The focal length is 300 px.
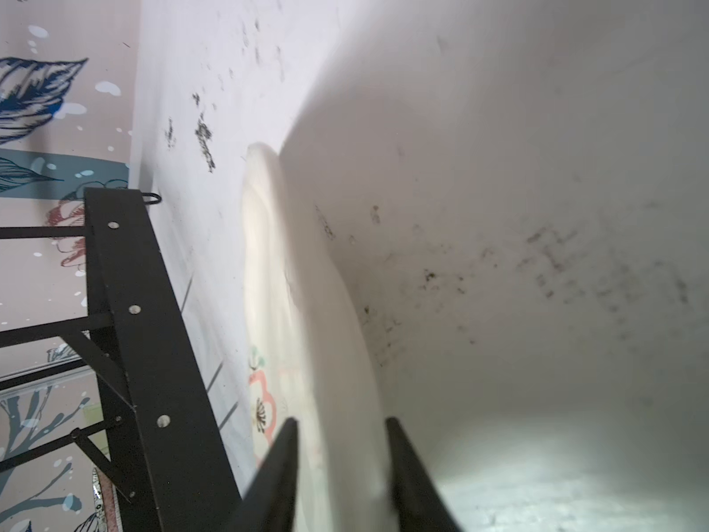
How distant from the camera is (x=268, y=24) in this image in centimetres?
16.4

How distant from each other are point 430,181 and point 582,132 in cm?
4.2

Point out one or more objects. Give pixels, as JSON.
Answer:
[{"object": "cream plate", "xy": [284, 299]}]

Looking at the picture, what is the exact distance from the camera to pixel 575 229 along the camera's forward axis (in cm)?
8.3

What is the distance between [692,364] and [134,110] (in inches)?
22.90

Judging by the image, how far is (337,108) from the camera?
135 millimetres

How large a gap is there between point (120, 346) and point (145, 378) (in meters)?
0.033

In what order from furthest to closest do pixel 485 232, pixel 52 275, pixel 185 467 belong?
pixel 52 275
pixel 185 467
pixel 485 232

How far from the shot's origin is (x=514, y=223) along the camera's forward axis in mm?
92

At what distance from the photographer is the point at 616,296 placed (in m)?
0.079

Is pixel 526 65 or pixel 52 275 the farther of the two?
pixel 52 275

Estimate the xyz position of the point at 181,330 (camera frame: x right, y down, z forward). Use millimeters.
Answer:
(-157, 54, 264)

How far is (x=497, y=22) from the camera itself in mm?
89

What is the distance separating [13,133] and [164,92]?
270 millimetres

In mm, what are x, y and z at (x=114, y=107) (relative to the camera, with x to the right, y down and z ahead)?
(-344, -213, 406)

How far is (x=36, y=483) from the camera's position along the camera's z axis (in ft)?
2.120

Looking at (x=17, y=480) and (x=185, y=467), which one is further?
(x=17, y=480)

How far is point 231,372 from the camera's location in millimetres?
259
